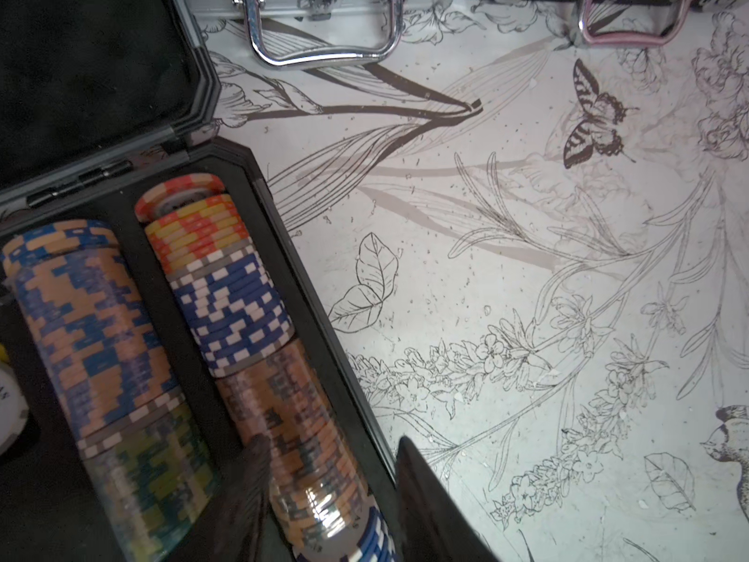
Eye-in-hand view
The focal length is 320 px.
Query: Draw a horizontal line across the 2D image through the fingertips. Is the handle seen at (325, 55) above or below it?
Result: above
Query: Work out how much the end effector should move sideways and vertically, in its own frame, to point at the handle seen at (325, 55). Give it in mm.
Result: left 5 and up 116
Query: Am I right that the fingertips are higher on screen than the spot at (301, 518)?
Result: yes
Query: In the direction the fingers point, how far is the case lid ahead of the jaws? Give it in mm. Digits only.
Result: 90
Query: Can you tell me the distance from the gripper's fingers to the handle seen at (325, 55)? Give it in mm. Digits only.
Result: 223
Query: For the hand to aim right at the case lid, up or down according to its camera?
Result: up
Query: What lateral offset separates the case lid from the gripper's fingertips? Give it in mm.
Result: left 125
